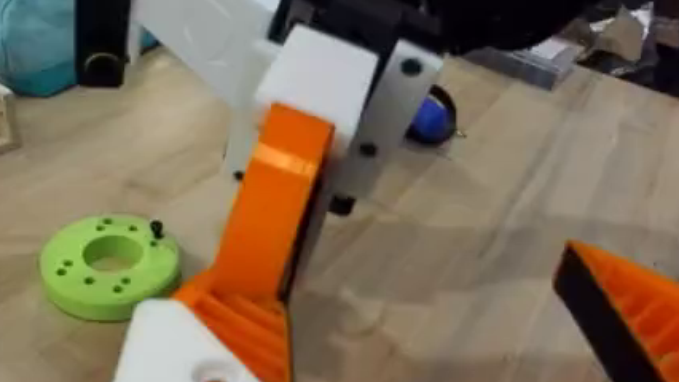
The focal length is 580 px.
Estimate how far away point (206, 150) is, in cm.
53.6
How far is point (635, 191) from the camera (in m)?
0.60
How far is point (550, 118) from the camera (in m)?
0.72
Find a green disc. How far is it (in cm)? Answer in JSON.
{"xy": [107, 261], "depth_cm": 39.6}
